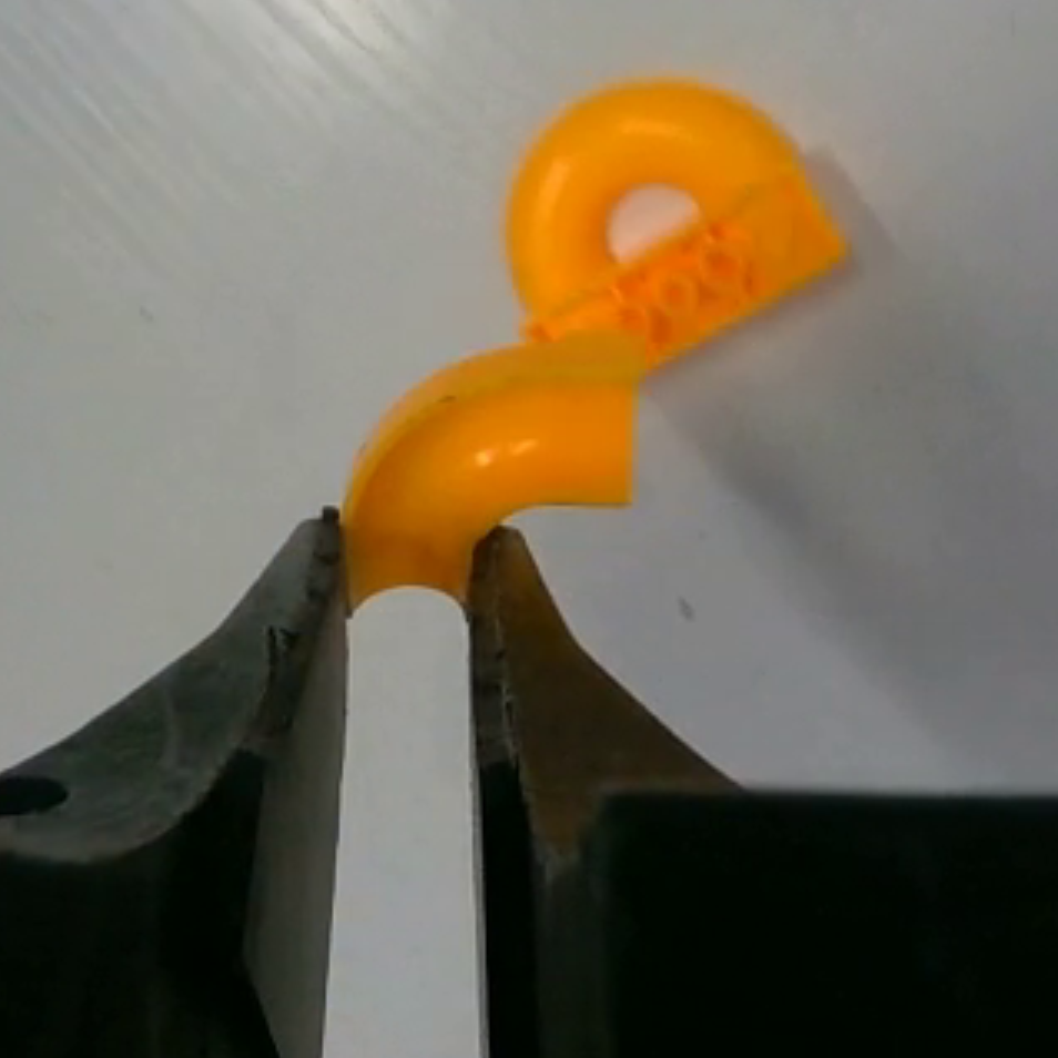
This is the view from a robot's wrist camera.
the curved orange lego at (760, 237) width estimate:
5 cm
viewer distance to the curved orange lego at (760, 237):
19 cm
